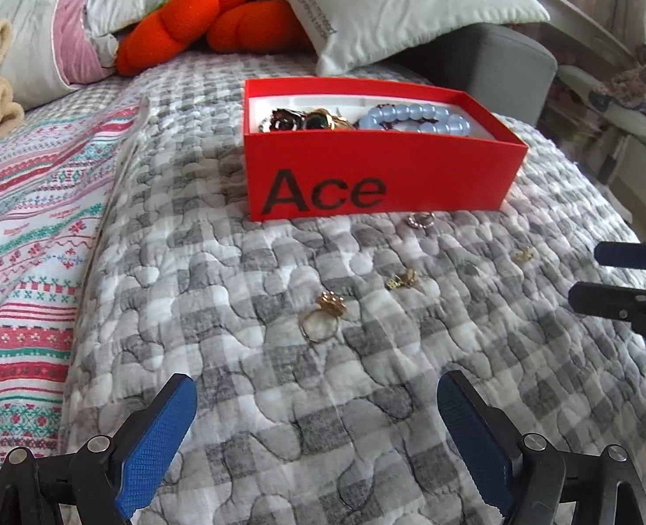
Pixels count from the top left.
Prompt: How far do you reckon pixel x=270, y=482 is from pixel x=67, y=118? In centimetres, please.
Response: Looks like 63.6 centimeters.

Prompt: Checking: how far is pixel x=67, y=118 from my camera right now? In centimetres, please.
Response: 40.2 centimeters, roughly.

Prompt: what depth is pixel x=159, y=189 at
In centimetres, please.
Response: 20.5 centimeters, roughly.

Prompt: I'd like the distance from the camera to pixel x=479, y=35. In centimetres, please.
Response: Depth: 33.8 centimeters.

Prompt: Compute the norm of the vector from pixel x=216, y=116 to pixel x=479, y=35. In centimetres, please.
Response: It's about 37.6 centimeters.

